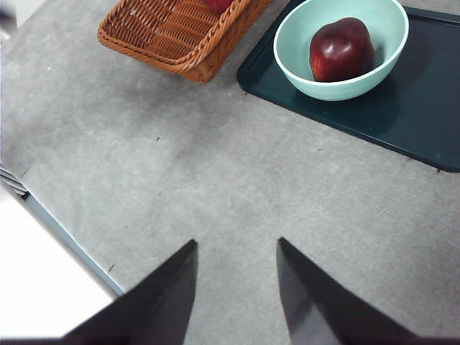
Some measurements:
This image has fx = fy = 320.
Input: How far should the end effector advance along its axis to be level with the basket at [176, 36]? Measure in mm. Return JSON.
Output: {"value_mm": 401}
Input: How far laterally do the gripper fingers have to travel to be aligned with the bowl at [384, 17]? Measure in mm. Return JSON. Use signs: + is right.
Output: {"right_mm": 142}
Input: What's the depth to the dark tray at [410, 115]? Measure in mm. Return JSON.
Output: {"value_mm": 304}
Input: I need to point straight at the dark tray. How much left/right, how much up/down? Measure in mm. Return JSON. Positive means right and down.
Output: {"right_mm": 162, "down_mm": -11}
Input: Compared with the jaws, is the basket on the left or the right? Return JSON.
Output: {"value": "left"}
